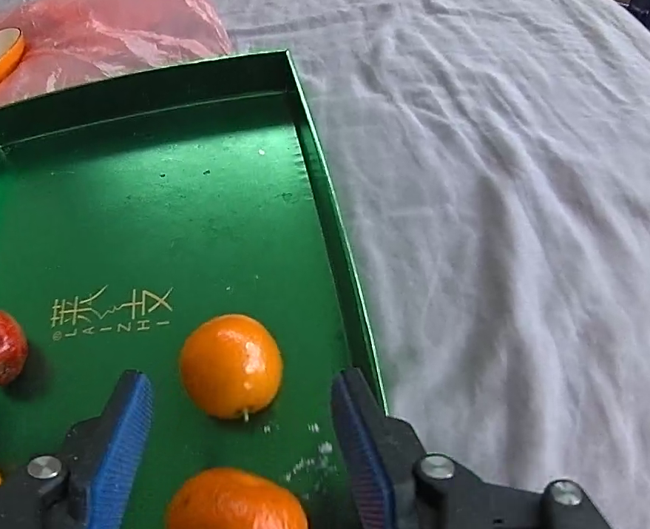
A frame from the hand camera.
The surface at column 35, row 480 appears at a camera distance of 6.2 cm.
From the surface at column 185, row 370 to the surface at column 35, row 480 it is 10.0 cm.
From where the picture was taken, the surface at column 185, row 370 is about 16.2 cm away.
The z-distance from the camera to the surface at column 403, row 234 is 22.3 cm.
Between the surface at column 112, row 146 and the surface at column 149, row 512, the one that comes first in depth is the surface at column 149, row 512.
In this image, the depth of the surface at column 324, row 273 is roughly 21.1 cm.
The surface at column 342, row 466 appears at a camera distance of 16.5 cm.
